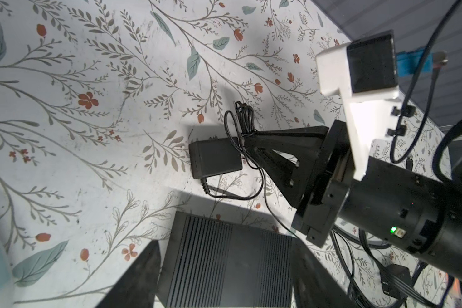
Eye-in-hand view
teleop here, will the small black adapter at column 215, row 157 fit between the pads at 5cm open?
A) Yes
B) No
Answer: A
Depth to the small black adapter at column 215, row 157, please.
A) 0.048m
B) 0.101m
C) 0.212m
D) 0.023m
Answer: C
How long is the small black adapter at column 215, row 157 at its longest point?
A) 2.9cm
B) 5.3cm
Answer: B
